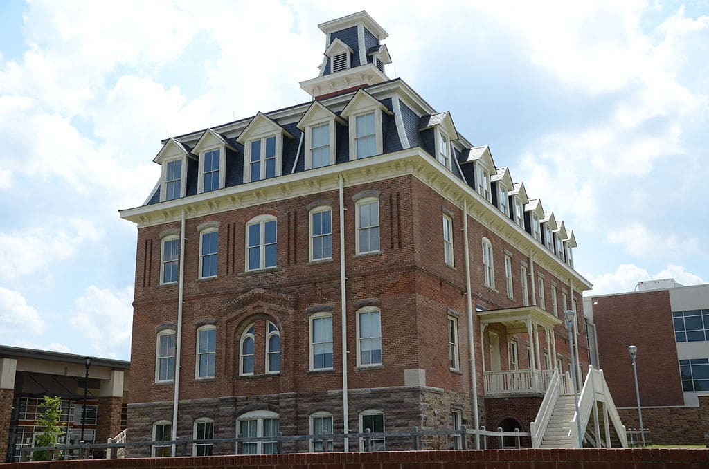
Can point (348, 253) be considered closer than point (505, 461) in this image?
No

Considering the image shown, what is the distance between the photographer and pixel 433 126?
1134 inches

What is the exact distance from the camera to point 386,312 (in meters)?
25.9

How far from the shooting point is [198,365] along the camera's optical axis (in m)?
29.4

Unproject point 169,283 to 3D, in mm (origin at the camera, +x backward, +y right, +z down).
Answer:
(-31078, -7587, 1999)

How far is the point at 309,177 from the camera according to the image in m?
28.0

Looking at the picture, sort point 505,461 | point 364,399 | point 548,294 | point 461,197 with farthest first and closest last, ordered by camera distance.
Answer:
1. point 548,294
2. point 461,197
3. point 364,399
4. point 505,461

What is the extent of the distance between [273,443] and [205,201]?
994cm

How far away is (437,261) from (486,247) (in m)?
5.39

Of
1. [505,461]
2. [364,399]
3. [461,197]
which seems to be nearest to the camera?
[505,461]

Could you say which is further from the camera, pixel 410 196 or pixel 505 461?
pixel 410 196

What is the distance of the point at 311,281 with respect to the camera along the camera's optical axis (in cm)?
2756

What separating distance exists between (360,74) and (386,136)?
28.6 feet

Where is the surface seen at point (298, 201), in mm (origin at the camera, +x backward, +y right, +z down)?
(-28688, -2107, -1244)

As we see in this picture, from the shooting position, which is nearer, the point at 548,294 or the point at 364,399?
the point at 364,399

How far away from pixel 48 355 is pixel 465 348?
2531 cm

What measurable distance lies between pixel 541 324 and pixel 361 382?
30.3ft

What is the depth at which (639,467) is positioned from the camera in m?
11.0

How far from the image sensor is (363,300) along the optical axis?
26328mm

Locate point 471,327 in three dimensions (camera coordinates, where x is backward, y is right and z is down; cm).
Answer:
(-2878, 445, 353)

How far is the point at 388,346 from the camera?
25531mm

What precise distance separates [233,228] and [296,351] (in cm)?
590

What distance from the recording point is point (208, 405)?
2859cm
